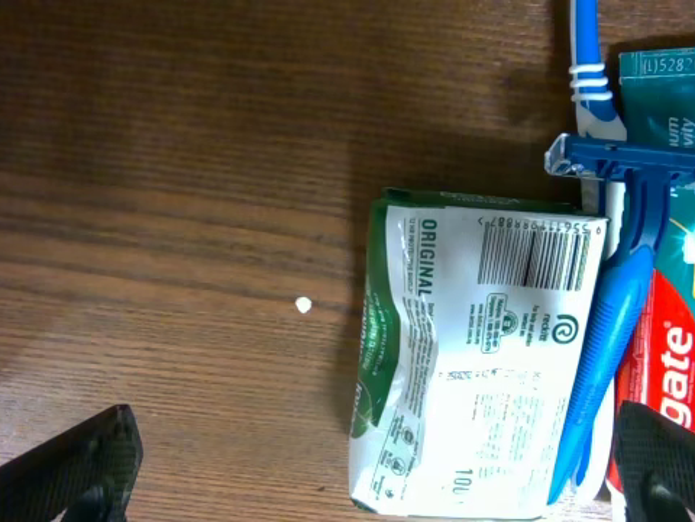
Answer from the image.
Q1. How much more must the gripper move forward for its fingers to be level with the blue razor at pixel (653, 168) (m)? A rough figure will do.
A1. The forward distance from the fingertips along the gripper's axis to the blue razor at pixel (653, 168) is 0.04 meters.

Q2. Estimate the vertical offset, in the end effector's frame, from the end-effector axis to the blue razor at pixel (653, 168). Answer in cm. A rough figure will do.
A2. In the gripper's own frame, the vertical correction needed to align with the blue razor at pixel (653, 168) is 5 centimeters up.

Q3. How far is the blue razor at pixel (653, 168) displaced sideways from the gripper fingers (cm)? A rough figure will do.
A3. Taken left-right from the claw, the blue razor at pixel (653, 168) is located 7 centimeters right.

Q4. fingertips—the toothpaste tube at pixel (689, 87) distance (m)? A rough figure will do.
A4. The distance separating the toothpaste tube at pixel (689, 87) from the fingertips is 0.12 meters.

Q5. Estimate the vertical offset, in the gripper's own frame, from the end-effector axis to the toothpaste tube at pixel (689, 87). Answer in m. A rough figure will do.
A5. In the end effector's frame, the vertical correction needed to align with the toothpaste tube at pixel (689, 87) is 0.06 meters up.

